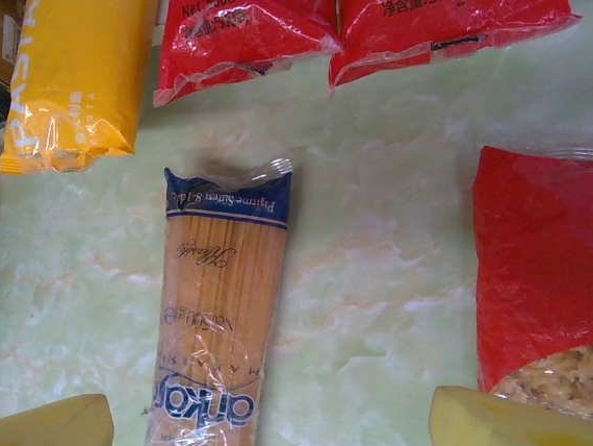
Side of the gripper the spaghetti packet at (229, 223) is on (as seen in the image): left
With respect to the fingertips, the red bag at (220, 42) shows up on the left side of the frame.
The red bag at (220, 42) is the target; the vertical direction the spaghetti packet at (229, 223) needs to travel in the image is up.
